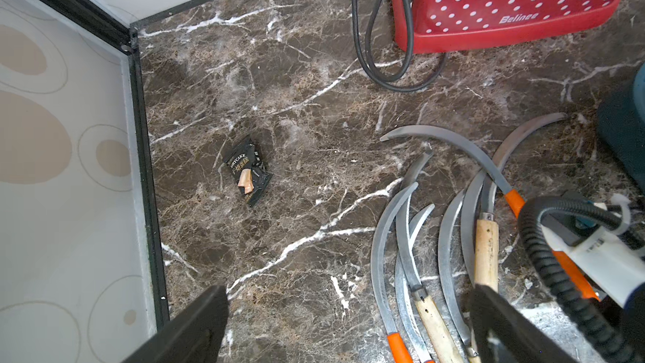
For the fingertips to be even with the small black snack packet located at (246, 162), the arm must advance 23 centimeters.
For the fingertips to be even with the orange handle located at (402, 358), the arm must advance 9 centimeters.
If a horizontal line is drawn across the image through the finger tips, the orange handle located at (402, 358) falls below it.
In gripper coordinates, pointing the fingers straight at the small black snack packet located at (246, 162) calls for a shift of 14 centimeters to the left and 7 centimeters down.
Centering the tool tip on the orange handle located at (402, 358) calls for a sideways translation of 6 centimeters to the right.
